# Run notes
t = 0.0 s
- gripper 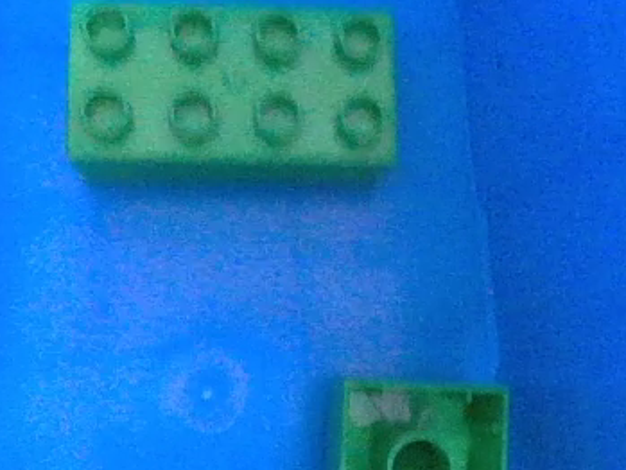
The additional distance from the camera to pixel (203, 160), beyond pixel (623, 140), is 1.1 inches.
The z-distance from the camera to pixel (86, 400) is 5.6 inches.
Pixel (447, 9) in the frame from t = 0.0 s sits 6.5 inches from the camera.
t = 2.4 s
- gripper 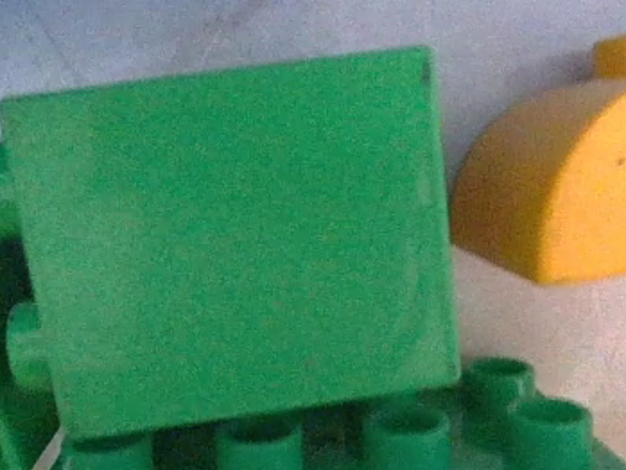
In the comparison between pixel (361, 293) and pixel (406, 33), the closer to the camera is pixel (361, 293).
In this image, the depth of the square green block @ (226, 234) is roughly 2.5 inches.
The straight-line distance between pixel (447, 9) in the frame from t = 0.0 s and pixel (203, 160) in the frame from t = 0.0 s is 2.8 inches.
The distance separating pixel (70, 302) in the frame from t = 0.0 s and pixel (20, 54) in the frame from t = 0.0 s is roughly 2.1 inches.
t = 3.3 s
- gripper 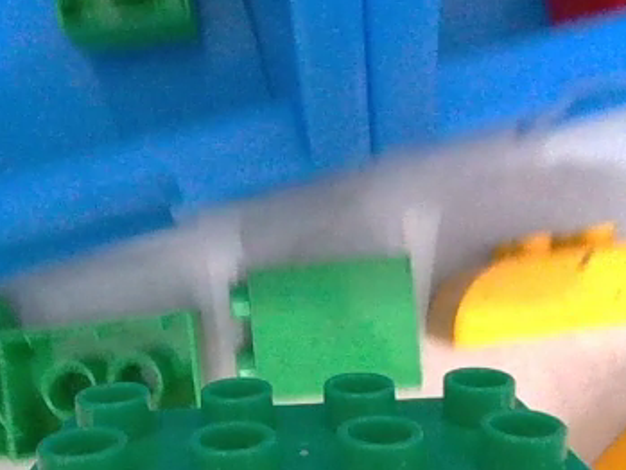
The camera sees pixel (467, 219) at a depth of 7.7 inches.
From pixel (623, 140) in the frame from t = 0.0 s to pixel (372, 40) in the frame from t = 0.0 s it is 2.1 inches.
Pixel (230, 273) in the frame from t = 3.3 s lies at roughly 7.6 inches from the camera.
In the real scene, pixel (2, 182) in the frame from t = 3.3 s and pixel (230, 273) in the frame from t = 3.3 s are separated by 2.8 inches, point to point.
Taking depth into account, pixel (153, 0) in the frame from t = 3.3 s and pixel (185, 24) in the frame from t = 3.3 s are 0.4 inches apart.
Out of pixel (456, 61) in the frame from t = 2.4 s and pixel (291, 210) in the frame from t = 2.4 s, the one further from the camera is pixel (456, 61) in the frame from t = 2.4 s.
